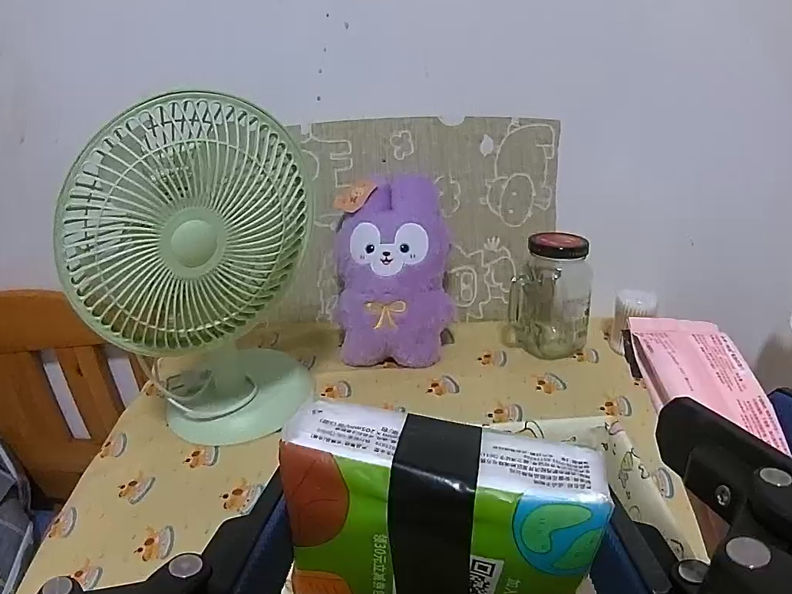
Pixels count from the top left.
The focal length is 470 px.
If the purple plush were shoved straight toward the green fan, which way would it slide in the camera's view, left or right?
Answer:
Left
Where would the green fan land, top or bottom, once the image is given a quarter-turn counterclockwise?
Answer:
Bottom
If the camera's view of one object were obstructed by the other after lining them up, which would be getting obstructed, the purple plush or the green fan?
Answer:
The purple plush
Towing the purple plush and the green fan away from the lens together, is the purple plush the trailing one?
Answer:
No
